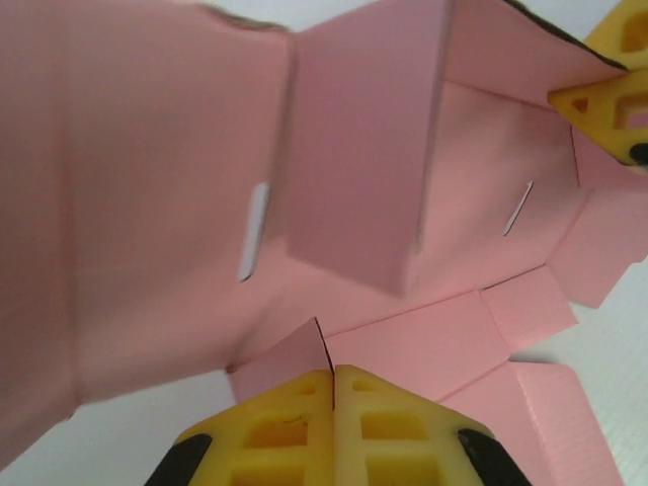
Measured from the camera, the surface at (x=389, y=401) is 7.3 centimeters away.
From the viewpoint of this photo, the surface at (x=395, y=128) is 6.6 centimeters away.
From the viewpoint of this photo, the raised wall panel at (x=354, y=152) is 7.3 centimeters away.
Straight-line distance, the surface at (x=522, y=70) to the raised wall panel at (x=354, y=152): 5.6 centimeters.
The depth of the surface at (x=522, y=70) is 9.7 centimeters.
